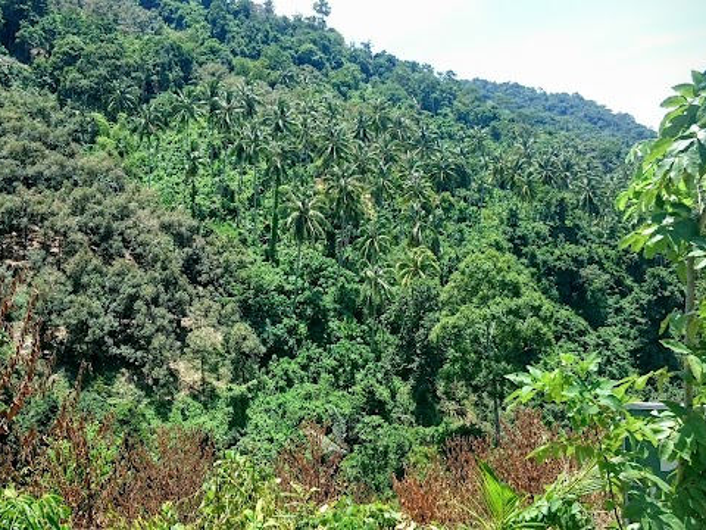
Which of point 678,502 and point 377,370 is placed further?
point 377,370

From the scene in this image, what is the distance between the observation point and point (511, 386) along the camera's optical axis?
30.8m

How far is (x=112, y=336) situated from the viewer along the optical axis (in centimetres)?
3249

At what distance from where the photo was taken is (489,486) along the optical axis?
3.18m

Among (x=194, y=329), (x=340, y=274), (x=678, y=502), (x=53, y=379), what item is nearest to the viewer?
(x=678, y=502)

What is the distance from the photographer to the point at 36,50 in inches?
2723

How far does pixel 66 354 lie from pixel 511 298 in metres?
22.1

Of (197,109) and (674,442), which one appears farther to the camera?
(197,109)

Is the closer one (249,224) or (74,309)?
(74,309)

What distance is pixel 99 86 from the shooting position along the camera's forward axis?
58.8 meters

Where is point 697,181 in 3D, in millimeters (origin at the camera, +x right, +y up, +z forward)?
(1323, 319, 2506)

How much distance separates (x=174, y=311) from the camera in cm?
3599

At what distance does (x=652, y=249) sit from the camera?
2471 mm

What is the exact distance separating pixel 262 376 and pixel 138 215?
1342 cm

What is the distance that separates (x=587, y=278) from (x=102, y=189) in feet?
115

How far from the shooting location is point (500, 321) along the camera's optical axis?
1167 inches

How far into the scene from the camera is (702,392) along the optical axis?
104 inches

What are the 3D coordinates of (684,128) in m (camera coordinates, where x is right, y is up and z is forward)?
(1.25, 0.51, 2.45)

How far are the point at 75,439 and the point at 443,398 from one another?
3405 cm

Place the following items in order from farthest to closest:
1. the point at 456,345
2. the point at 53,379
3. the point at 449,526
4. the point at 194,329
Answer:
the point at 194,329, the point at 456,345, the point at 449,526, the point at 53,379

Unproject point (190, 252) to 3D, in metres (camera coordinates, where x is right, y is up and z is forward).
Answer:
(-10.34, 0.79, 40.49)

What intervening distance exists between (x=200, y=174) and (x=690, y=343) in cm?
5383

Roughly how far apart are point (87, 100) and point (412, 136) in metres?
31.0
